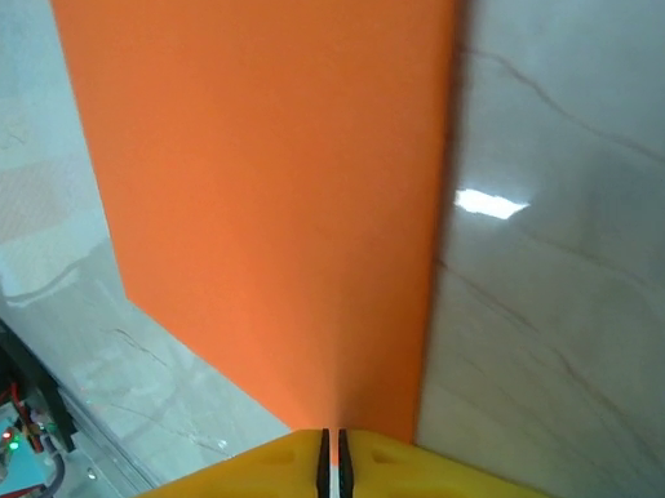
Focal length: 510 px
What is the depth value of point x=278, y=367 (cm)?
10.2 centimetres
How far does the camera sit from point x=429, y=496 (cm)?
6.9 centimetres
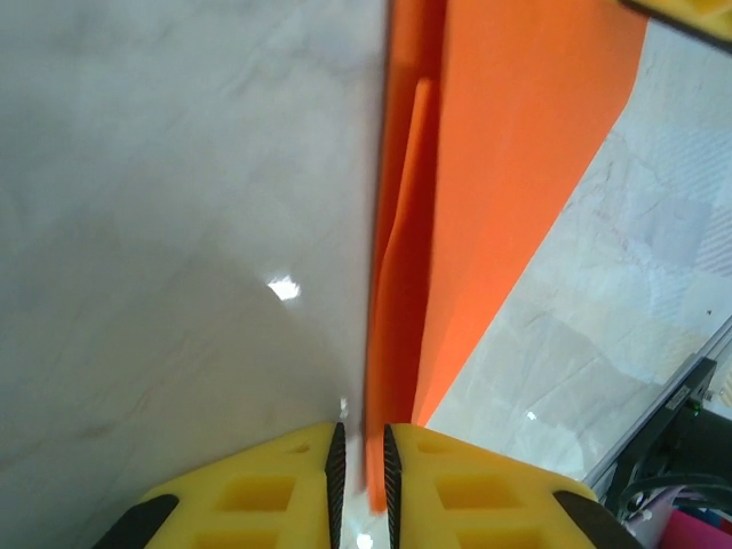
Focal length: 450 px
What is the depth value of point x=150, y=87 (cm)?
5.1 centimetres
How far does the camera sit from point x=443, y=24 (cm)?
7.6 centimetres
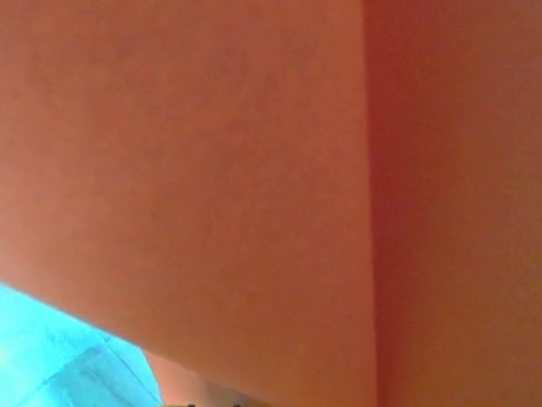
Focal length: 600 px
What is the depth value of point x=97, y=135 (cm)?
6.9 centimetres
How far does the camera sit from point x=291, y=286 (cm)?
7.3 centimetres
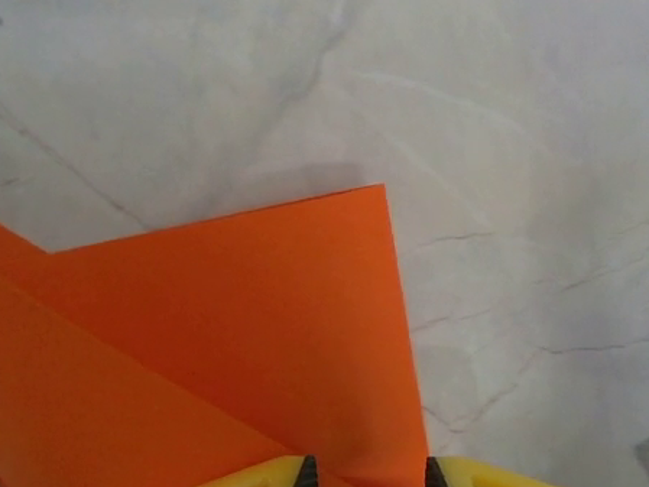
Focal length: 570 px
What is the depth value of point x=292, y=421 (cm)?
9.8 centimetres
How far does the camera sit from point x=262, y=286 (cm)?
9.4 centimetres
